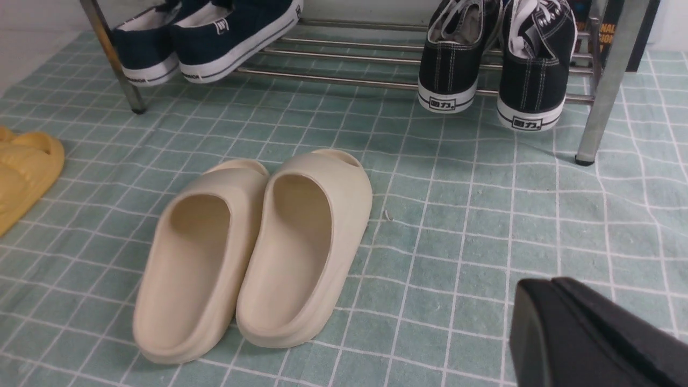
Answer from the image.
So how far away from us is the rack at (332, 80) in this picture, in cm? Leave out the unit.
74.2

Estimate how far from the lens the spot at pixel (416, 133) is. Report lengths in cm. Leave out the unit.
67.2

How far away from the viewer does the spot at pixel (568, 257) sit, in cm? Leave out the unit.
50.6

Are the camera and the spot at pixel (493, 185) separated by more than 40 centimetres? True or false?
True.

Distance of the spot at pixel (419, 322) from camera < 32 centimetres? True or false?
False.

